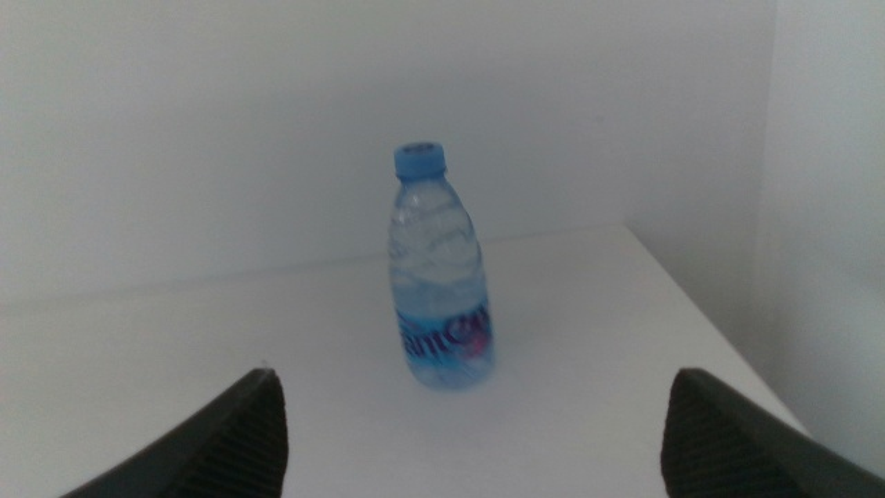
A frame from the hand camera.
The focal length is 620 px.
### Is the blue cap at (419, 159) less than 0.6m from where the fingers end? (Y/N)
Y

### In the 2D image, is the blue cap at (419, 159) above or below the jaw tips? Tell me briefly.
The blue cap at (419, 159) appears above the jaw tips in the 2D image.

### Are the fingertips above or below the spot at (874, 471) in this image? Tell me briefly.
The fingertips appear above the spot at (874, 471) in the image.

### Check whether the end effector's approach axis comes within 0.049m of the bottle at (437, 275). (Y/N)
N

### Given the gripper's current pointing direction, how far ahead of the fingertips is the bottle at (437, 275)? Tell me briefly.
Approximately 0.265m.

